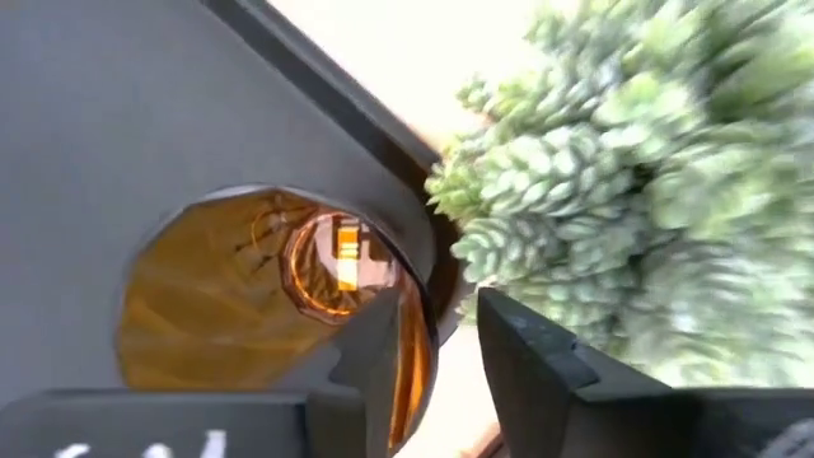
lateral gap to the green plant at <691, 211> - Right 4.9 centimetres
